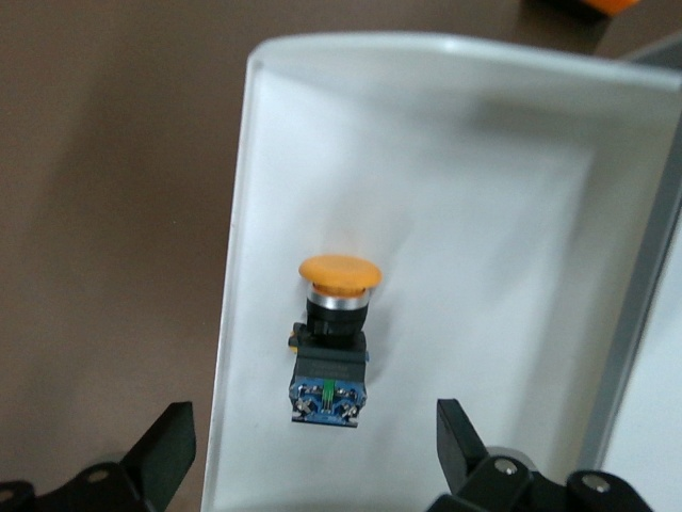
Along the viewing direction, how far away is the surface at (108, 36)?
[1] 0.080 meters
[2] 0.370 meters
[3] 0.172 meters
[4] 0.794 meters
[2]
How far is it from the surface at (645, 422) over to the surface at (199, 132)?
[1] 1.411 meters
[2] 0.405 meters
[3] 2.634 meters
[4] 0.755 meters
[2]
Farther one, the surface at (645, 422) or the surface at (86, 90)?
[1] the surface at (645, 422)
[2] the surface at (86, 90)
[2]
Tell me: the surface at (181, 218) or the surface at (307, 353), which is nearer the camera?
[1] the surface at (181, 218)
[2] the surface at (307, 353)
[2]
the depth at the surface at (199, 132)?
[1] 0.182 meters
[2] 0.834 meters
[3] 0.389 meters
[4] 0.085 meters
[3]
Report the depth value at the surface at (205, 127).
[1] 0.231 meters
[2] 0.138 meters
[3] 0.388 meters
[3]
